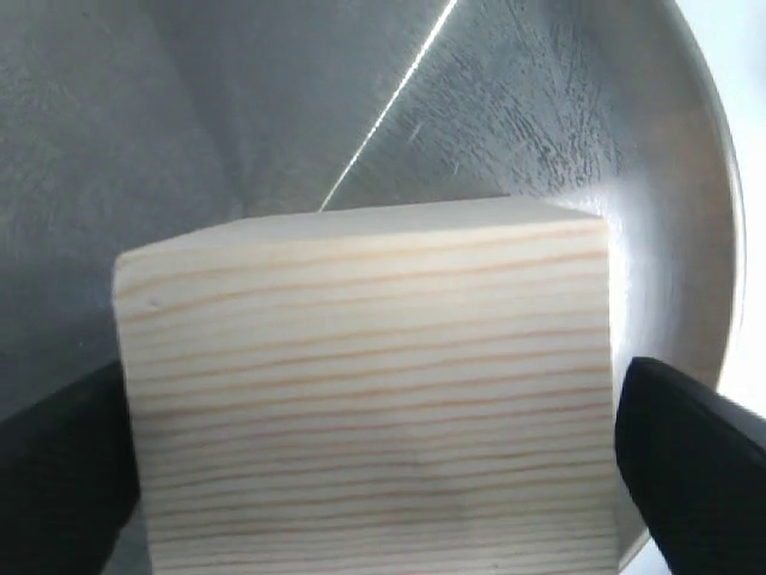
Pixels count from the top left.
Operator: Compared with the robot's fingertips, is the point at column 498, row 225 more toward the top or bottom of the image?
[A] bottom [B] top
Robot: [B] top
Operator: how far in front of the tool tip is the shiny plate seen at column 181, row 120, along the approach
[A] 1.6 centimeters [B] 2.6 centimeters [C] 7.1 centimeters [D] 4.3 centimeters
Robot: [C] 7.1 centimeters
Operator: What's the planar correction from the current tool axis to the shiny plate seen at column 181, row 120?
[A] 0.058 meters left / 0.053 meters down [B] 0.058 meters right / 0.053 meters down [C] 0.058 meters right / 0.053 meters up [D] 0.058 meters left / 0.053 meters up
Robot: [D] 0.058 meters left / 0.053 meters up
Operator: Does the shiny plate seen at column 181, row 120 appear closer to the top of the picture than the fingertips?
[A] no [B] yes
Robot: [B] yes
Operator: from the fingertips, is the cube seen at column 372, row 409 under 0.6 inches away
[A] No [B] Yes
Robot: [A] No
